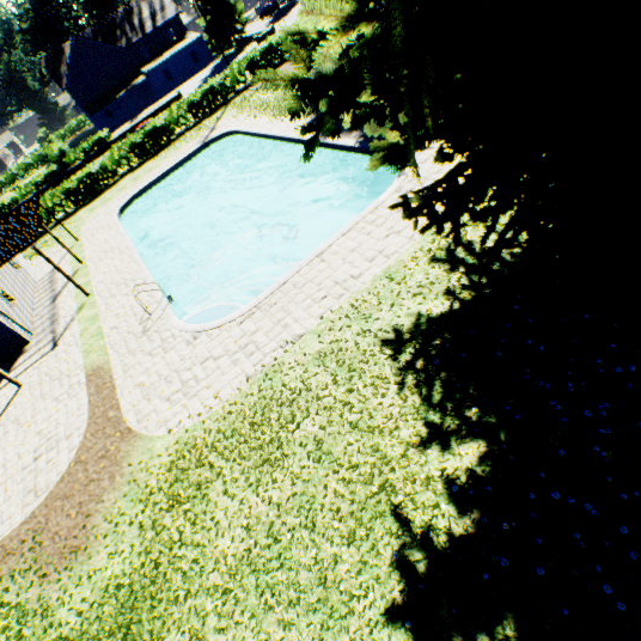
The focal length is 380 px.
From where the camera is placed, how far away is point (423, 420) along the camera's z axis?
22.7ft

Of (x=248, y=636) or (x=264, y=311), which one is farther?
(x=264, y=311)

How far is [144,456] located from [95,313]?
361 inches

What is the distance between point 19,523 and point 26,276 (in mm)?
17142

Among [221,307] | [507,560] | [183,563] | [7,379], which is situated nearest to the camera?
[507,560]

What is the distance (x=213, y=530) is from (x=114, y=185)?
31.4 metres

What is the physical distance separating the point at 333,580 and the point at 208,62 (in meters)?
70.3

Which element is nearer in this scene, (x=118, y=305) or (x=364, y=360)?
(x=364, y=360)

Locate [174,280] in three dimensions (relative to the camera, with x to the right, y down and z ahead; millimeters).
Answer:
(-7972, -2178, 20363)

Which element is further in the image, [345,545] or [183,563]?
[183,563]

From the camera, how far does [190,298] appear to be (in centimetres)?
1798

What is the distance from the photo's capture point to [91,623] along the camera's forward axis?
6.72m

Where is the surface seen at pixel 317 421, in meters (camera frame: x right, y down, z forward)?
(-0.08, 2.06, 7.78)

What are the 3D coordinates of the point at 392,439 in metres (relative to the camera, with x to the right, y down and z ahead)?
(1.28, 2.13, 6.91)

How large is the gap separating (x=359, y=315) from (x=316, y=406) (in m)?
2.53

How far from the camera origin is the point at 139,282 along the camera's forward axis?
624 inches

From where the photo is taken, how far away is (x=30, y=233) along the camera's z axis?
53.4 feet

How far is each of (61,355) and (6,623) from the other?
9.20 m

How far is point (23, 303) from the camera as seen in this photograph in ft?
60.6

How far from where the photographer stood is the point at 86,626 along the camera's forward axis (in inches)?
267

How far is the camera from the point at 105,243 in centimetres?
2135

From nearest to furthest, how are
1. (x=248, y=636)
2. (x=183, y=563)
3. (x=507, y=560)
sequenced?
(x=507, y=560) → (x=248, y=636) → (x=183, y=563)

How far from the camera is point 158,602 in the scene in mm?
6534
